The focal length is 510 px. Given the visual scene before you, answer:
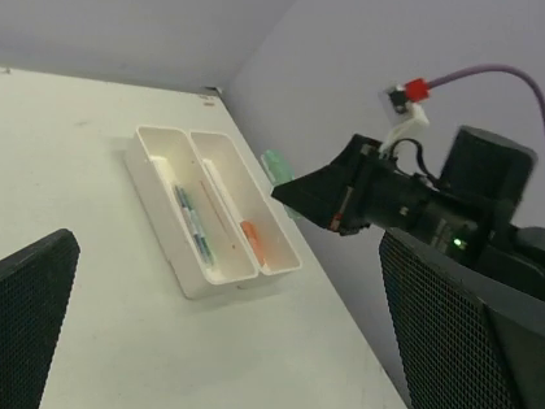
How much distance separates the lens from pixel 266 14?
38.57 inches

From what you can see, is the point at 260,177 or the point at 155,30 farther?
the point at 260,177

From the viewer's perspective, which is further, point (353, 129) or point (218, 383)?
point (353, 129)

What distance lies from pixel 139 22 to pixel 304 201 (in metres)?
0.494

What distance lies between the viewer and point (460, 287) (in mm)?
102

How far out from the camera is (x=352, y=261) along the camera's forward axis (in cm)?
92.6

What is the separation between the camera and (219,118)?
1006mm

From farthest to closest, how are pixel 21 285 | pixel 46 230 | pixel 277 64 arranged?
pixel 277 64
pixel 46 230
pixel 21 285

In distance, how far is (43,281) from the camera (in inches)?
4.91

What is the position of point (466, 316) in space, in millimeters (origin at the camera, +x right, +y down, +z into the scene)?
(36, 21, 97)

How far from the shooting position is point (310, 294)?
851 millimetres

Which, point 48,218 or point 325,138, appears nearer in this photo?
point 48,218

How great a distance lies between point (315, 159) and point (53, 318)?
86.2 centimetres

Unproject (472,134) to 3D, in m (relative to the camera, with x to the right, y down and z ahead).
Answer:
(0.167, -0.059, 0.425)

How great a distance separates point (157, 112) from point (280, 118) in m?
0.259

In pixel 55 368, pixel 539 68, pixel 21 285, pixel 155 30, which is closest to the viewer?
pixel 21 285

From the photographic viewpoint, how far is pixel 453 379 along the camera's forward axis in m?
0.103

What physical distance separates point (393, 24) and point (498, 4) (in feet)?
0.557

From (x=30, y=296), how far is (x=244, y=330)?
61.1 cm

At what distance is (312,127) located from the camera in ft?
3.202

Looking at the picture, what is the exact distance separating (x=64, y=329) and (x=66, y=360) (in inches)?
1.36

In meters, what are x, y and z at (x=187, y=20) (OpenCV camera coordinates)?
(-0.151, -0.327, 0.880)

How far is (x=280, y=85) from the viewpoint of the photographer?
1021 mm
